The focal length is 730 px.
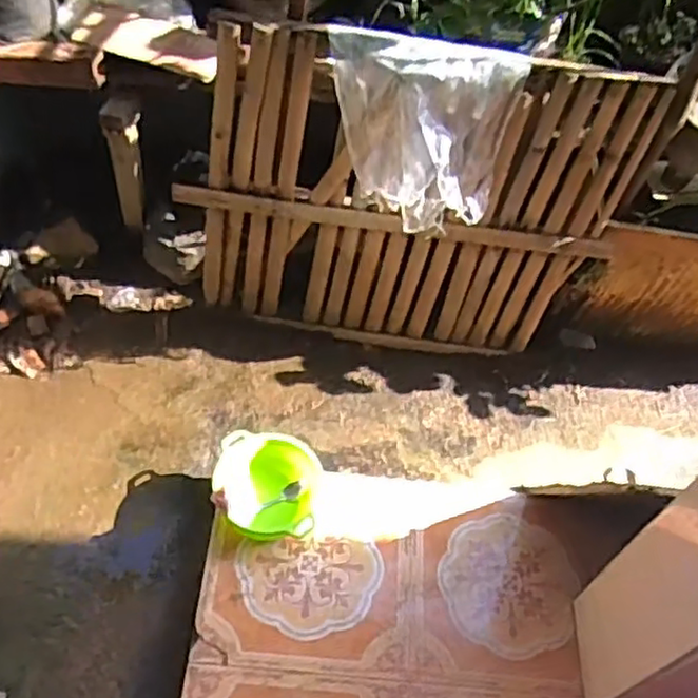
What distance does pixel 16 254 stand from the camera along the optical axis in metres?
1.851

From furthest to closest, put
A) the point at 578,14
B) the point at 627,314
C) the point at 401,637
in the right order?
the point at 627,314 → the point at 578,14 → the point at 401,637

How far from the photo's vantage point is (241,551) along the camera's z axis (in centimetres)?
143.1

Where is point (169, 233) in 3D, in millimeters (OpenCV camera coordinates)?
(-450, -289, 1815)

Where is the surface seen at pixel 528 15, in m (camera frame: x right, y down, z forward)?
(0.385, -0.715, 1.553)

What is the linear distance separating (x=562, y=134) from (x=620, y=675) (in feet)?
3.249

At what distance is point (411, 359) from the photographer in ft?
6.037

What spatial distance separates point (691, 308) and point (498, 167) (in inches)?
25.14

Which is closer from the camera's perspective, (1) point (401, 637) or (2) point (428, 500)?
(1) point (401, 637)

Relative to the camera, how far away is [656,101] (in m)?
1.324

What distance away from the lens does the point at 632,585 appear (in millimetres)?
1194

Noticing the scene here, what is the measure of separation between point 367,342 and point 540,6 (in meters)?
0.849

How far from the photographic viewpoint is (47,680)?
1.331m

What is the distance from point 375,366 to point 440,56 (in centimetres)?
78.5

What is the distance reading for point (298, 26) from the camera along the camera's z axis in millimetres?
1305

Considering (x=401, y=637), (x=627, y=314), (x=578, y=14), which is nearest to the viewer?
(x=401, y=637)

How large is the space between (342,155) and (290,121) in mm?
121

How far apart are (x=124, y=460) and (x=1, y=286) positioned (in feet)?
1.902

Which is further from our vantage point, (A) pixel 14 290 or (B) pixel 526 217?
(A) pixel 14 290

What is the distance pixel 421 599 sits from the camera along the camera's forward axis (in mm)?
1414

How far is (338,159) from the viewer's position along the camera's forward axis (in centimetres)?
146.6

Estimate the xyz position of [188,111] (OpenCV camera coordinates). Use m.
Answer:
(-0.466, -0.689, 2.103)

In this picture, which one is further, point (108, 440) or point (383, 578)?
point (108, 440)
